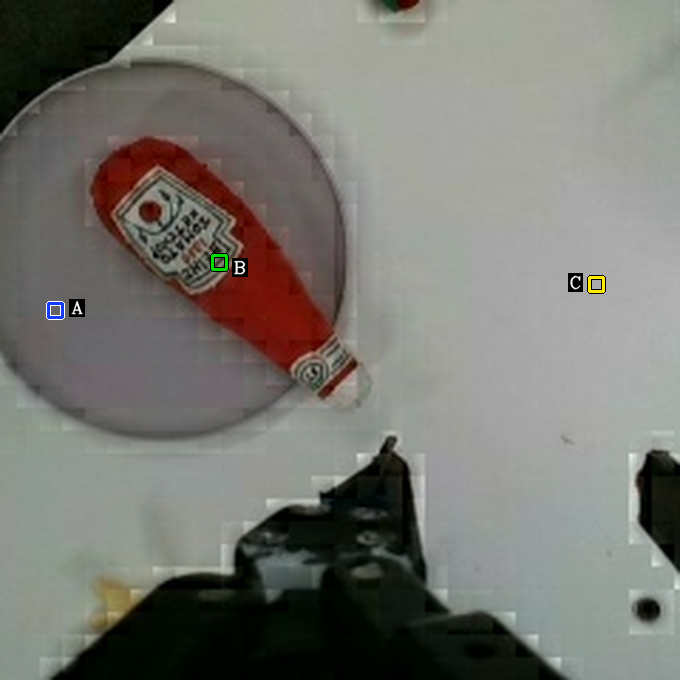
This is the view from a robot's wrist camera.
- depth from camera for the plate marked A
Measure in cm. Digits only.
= 55.9
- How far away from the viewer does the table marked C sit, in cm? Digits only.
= 58.2
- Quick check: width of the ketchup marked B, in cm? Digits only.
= 5.9
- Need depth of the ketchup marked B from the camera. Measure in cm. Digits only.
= 52.9
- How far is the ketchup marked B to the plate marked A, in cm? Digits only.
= 11.7
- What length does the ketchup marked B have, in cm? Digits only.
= 21.6
